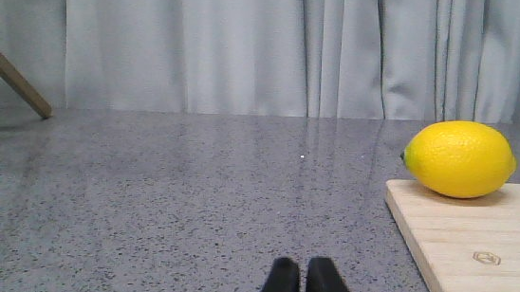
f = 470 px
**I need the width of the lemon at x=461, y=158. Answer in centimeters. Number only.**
8.9

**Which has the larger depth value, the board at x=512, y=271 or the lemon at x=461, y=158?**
lemon

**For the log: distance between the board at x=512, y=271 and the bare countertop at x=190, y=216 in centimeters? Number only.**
24.3

